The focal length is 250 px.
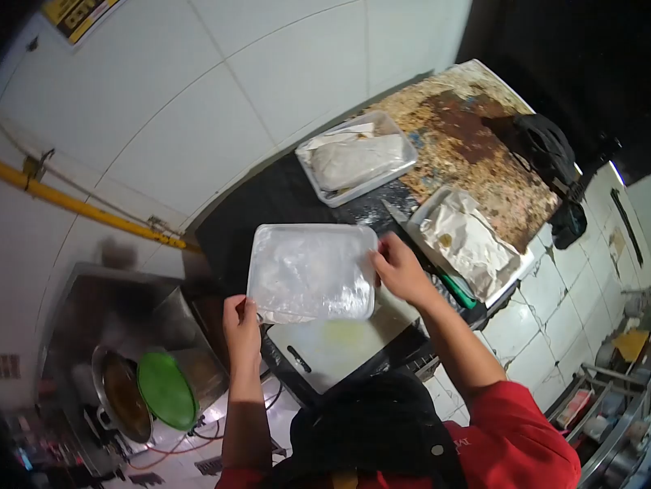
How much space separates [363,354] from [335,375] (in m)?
0.082

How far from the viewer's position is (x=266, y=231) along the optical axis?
0.493m

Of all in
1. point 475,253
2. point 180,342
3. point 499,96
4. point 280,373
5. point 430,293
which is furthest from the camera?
point 180,342

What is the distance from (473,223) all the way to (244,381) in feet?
1.834

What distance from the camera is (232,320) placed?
1.366 feet

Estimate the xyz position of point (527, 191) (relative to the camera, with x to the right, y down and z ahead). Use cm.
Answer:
(55.9, -15.1, 51.8)

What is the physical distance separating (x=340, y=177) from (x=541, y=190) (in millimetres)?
593

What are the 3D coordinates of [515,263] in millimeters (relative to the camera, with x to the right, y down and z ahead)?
(435, 41, 455)

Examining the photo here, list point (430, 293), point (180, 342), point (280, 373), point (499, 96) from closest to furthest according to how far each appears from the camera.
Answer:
point (430, 293) < point (280, 373) < point (499, 96) < point (180, 342)

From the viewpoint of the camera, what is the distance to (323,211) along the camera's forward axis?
0.587 meters

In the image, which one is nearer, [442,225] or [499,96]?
[442,225]

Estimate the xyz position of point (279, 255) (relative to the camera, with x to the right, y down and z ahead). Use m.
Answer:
(-0.087, 0.021, 0.476)

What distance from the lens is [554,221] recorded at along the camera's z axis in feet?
4.434

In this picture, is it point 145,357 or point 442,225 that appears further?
point 145,357

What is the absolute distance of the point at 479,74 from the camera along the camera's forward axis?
0.619 metres

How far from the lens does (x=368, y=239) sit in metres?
0.440

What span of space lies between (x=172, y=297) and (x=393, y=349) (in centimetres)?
91.1

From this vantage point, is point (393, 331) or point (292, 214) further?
point (292, 214)

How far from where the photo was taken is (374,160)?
507 millimetres

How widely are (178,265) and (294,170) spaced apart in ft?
2.541

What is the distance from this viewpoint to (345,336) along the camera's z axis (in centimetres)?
52.4

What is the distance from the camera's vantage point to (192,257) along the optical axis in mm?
1092

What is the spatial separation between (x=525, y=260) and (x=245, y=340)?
2.295 ft
